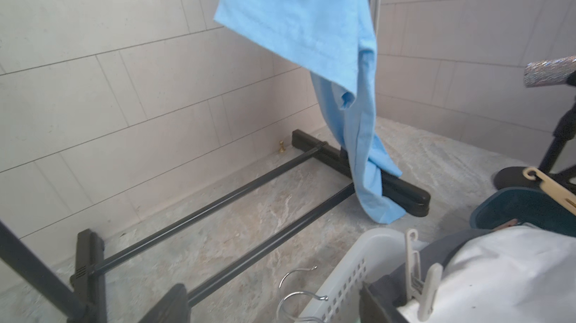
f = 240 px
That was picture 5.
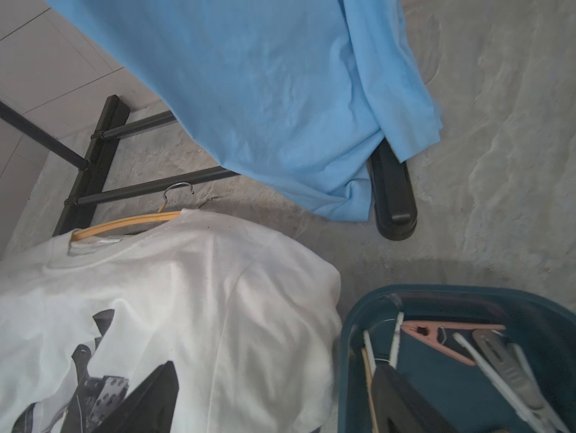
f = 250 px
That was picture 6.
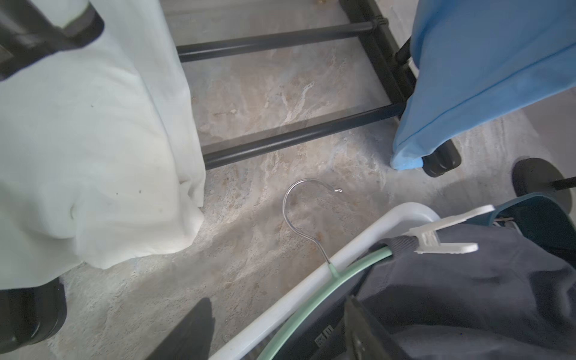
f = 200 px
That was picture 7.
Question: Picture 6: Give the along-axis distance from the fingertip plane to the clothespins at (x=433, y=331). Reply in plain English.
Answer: 4.1 inches in the pointing direction.

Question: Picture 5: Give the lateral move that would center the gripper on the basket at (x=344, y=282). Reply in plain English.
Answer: Should be 3.1 inches to the right.

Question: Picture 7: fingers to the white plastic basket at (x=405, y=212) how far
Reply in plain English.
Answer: 6.3 inches in a straight line.

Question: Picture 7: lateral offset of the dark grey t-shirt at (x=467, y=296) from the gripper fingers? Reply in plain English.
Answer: 6.6 inches to the right, roughly.

